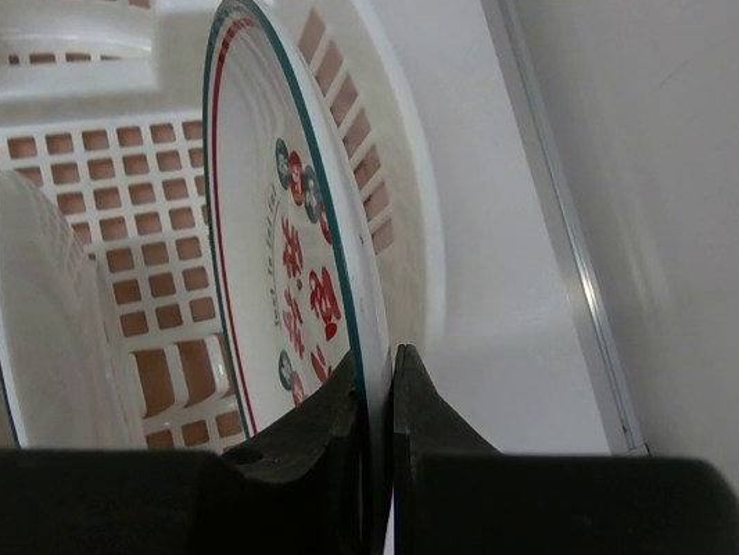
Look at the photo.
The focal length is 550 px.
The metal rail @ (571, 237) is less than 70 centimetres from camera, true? Yep
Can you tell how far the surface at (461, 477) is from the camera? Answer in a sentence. The surface at (461, 477) lies at roughly 3.2 centimetres from the camera.
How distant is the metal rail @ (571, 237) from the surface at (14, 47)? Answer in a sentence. A string stretched from the surface at (14, 47) to the metal rail @ (571, 237) would measure 46.1 centimetres.
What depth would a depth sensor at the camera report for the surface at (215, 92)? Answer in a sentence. The surface at (215, 92) appears at a camera distance of 21.9 centimetres.
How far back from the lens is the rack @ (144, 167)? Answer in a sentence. Along the camera's viewing axis, the rack @ (144, 167) is 39.0 centimetres out.
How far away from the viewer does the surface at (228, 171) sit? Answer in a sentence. The camera depth at the surface at (228, 171) is 23.6 centimetres.
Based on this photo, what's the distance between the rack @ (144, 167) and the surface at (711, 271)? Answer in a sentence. The distance separating the rack @ (144, 167) and the surface at (711, 271) is roughly 43.9 centimetres.
